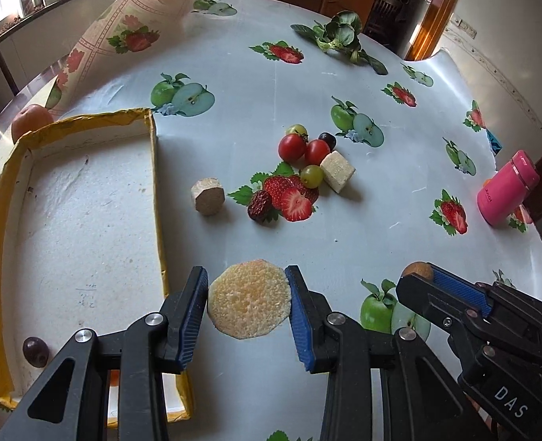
Operator: Compared with the point at <332, 11>, is the point at <209, 106> farther from the camera?
Robot: nope
Operator: farther from camera: the point at <63, 295> than the point at <78, 171>?
Robot: nope
Operator: Tell me the distance from the viewpoint to the point at <333, 224>.
Robot: Somewhere near 247mm.
Operator: The point at <77, 119> is how far from the camera?
Robot: I'd say 196mm.
Operator: Tell me how far it is between the point at <78, 171> and the point at <351, 241>.
Robot: I'd say 308mm.
Operator: Distance from the point at <332, 11> to the point at <209, 106>?
Robot: Straight line: 2211mm.
